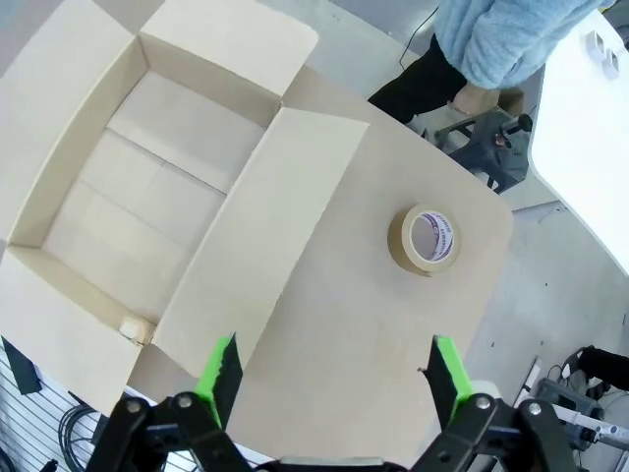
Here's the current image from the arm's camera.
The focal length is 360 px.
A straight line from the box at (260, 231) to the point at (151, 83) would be 34.8 centimetres long.
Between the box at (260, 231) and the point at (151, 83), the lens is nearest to the box at (260, 231).
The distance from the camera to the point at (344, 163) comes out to 37.2 centimetres.
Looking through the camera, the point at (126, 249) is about 46.8 centimetres away.
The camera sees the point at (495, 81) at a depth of 65.1 centimetres.
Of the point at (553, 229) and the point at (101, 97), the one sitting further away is the point at (553, 229).
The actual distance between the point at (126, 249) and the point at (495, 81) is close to 79.7 centimetres.
